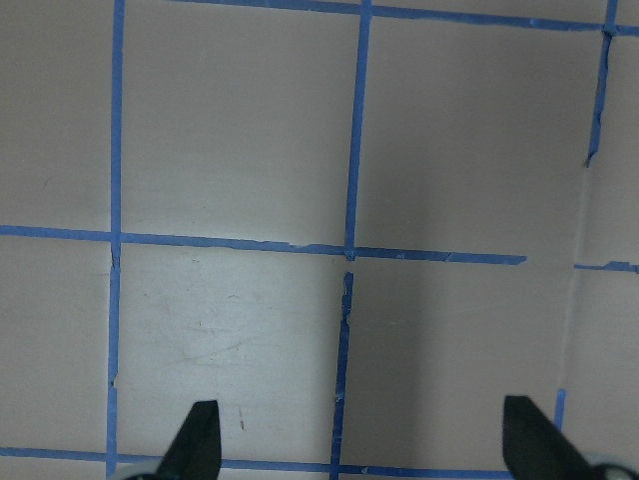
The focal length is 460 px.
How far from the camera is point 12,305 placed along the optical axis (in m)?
0.48

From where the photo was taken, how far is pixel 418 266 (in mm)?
487

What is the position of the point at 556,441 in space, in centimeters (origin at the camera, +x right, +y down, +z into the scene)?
(5.9, 5.0, 11.6)

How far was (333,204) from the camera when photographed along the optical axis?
0.48m

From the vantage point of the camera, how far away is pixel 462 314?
19.41 inches

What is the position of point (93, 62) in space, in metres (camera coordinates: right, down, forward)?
(-0.227, -0.178, 0.458)

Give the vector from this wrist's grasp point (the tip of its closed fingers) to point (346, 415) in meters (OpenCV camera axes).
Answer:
(0.014, 0.130, 0.342)

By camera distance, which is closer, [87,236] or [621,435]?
[87,236]

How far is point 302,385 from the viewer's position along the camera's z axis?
1.631 feet

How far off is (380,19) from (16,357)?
1.684 ft

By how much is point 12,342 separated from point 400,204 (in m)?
0.43

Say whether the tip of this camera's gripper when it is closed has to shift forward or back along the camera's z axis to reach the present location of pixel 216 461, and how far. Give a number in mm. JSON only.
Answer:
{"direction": "back", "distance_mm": 20}

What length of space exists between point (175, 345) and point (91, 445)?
5.72 inches

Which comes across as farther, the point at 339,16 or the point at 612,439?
the point at 612,439

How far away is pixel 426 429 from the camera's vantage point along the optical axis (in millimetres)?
505

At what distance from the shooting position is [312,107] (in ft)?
1.53

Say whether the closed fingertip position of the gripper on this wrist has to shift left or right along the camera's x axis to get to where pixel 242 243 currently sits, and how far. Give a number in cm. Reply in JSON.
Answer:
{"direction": "left", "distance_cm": 9.5}

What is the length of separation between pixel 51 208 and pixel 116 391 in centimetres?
20.3

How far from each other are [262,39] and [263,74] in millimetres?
34

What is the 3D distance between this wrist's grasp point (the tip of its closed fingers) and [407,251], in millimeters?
337

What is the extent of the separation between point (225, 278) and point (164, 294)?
6.6 cm

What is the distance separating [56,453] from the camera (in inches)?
19.65

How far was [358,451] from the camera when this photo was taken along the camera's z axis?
19.93 inches

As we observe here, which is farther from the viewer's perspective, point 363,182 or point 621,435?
point 621,435

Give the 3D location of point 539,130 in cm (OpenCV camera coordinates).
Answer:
(22.3, -11.4, 47.5)
